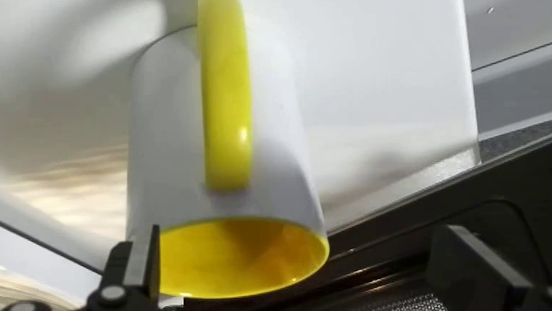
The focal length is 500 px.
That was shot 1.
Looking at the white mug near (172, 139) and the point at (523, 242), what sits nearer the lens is the white mug near (172, 139).
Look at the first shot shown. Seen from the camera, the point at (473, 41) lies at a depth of 54.1 centimeters.
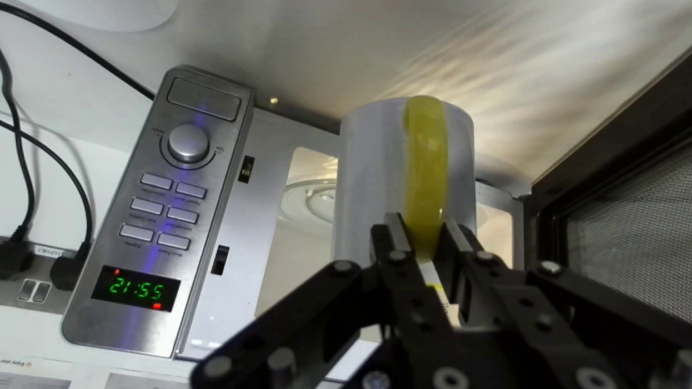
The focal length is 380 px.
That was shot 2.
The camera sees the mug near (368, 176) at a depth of 18.0 centimeters.
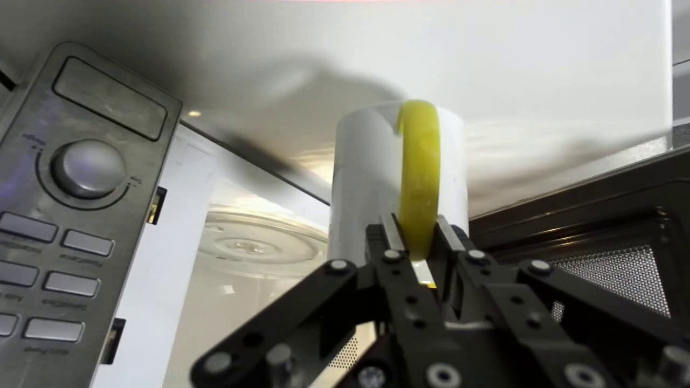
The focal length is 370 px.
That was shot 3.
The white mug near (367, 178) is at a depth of 17.8 centimeters.
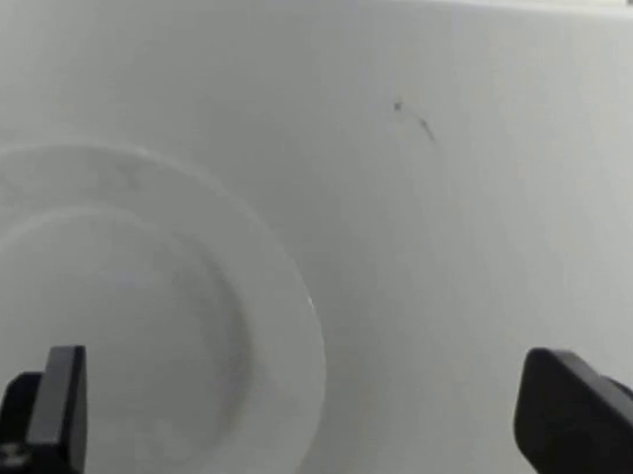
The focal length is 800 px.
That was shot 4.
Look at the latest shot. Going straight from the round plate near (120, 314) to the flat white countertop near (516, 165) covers 15.6 centimeters.
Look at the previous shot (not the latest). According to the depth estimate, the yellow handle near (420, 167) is 15.4 centimeters from the camera.
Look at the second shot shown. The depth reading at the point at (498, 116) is 36.3 centimeters.
